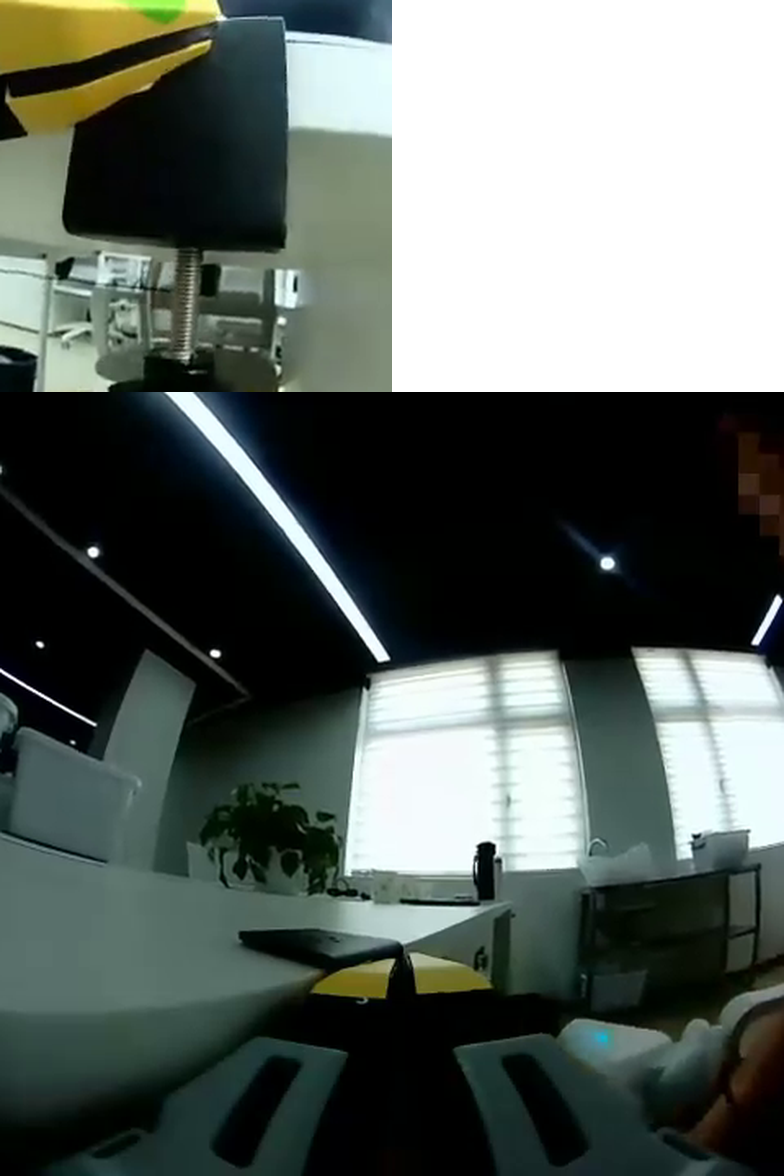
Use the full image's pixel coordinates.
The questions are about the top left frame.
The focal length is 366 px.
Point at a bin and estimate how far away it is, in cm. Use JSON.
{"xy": [4, 377], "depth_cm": 112.7}
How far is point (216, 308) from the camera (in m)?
1.250
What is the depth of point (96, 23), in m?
0.053
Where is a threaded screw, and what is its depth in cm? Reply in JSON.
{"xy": [189, 305], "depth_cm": 9.6}
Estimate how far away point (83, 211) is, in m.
0.079
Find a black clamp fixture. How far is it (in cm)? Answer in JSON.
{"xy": [178, 154], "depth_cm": 7.5}
